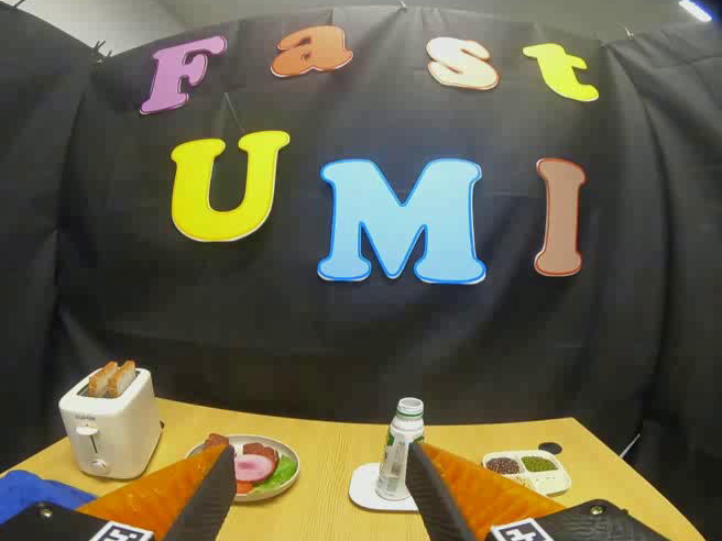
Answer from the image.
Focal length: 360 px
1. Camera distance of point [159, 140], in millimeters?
827 mm
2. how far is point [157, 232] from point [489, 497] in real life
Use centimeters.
94.9 cm
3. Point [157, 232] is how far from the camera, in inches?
32.4 in
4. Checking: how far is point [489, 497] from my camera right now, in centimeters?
8.3 cm
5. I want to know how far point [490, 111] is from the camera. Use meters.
0.743 m
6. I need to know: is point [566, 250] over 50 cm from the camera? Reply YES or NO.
YES
